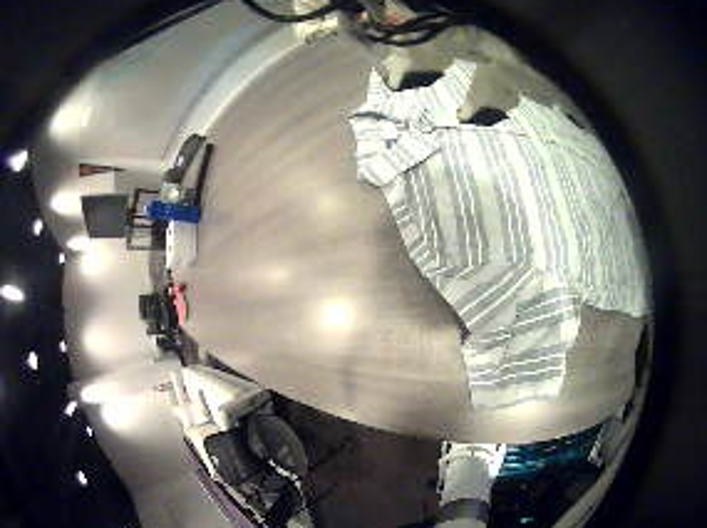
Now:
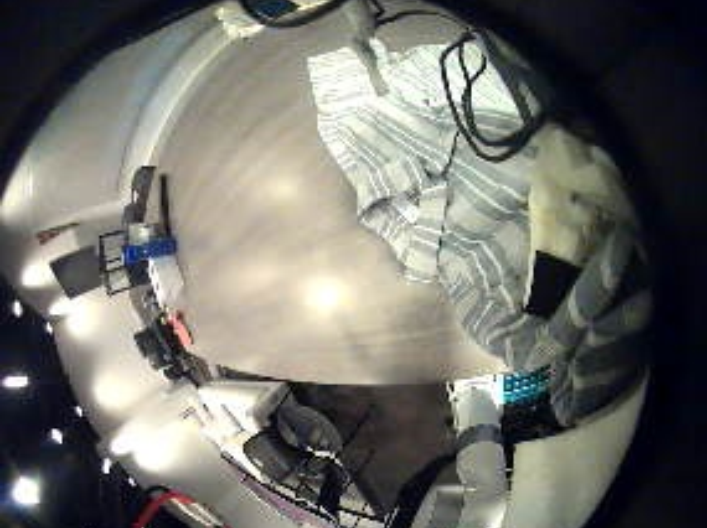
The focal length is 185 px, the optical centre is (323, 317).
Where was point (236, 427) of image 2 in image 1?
[207, 417]
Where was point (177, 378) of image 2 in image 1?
[167, 350]
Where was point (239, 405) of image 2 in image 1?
[216, 397]
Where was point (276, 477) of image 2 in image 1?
[230, 479]
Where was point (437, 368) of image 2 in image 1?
[436, 424]
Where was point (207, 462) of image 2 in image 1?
[168, 440]
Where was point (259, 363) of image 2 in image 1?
[243, 360]
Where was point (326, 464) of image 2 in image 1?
[284, 484]
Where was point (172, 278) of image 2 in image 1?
[186, 247]
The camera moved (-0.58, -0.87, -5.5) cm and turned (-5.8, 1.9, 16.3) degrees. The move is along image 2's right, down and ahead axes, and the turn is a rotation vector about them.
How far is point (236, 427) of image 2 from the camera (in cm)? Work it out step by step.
Same point in image 1: (207, 417)
Lens distortion: too large to triangulate
Estimated depth ≈ 183.3 cm
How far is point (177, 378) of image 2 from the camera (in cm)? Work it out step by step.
Same point in image 1: (167, 350)
Lens distortion: too large to triangulate
Estimated depth ≈ 364.9 cm
